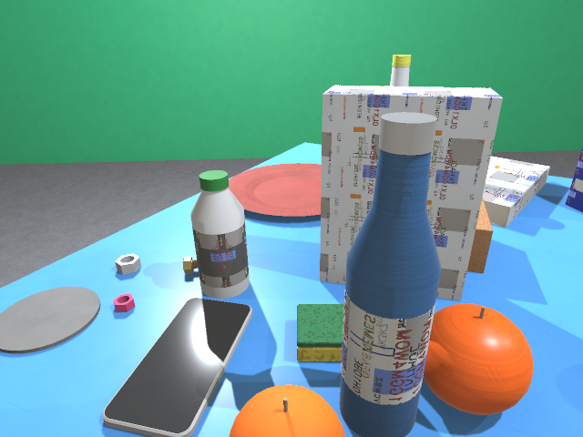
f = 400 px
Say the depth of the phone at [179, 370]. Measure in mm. Approx. 347 millimeters.
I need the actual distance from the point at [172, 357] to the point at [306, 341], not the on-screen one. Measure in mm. Approx. 123 millimeters.
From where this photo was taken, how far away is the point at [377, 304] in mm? Approx. 242 millimeters.
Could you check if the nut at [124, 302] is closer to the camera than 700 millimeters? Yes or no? Yes.
